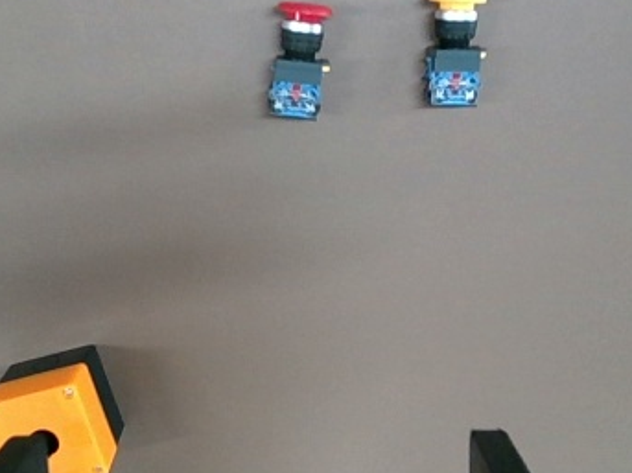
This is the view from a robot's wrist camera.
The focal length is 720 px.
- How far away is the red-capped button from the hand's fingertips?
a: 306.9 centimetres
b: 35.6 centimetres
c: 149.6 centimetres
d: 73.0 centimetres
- b
